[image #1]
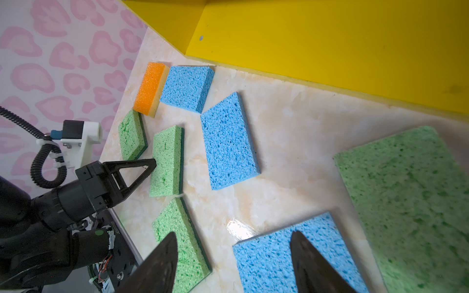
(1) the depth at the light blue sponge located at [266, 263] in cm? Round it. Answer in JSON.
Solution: {"estimate_cm": 18}
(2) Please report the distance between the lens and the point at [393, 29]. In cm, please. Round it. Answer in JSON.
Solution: {"estimate_cm": 16}
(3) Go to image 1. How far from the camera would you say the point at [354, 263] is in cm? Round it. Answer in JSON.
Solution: {"estimate_cm": 14}
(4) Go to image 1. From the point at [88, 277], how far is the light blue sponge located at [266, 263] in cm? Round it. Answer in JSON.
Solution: {"estimate_cm": 48}
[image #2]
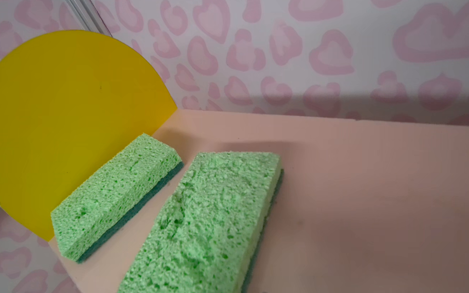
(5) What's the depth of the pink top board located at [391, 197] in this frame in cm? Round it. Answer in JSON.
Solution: {"estimate_cm": 14}
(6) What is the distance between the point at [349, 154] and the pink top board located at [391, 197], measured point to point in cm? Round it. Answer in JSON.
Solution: {"estimate_cm": 4}
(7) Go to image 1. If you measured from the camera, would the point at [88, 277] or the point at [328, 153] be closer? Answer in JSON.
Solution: {"estimate": "point at [328, 153]"}
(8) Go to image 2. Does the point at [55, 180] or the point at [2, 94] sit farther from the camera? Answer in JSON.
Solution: {"estimate": "point at [55, 180]"}
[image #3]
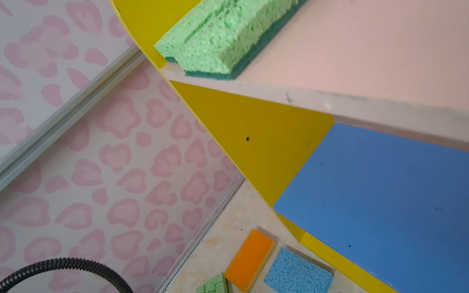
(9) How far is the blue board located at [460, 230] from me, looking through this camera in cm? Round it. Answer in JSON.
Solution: {"estimate_cm": 25}
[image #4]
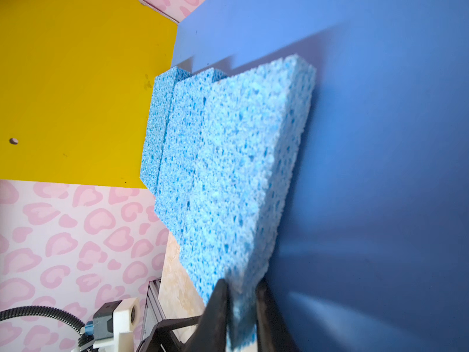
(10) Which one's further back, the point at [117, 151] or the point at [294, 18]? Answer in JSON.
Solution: {"estimate": "point at [117, 151]"}
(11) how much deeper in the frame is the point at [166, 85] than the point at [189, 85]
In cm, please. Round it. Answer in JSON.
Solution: {"estimate_cm": 5}
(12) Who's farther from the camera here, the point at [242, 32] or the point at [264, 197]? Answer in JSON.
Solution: {"estimate": "point at [242, 32]"}
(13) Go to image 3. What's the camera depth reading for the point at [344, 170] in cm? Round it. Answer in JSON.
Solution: {"estimate_cm": 39}
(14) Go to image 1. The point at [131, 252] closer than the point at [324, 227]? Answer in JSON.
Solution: {"estimate": false}
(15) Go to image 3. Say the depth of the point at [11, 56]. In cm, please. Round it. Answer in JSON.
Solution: {"estimate_cm": 50}
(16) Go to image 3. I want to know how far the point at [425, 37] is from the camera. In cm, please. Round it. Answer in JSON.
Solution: {"estimate_cm": 10}
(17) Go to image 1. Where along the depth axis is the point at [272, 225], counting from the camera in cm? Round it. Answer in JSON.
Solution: {"estimate_cm": 19}
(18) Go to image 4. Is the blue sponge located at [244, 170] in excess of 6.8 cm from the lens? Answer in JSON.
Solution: {"estimate": true}
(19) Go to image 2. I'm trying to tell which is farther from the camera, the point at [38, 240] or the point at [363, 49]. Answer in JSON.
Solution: {"estimate": "point at [38, 240]"}
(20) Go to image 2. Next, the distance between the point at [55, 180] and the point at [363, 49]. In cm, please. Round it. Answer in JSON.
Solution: {"estimate_cm": 40}
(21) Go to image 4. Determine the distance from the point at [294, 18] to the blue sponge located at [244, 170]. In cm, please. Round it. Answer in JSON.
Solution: {"estimate_cm": 7}
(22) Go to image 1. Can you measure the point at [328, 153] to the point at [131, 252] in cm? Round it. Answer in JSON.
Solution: {"estimate_cm": 39}
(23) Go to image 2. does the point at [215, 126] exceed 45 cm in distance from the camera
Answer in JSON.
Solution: {"estimate": false}
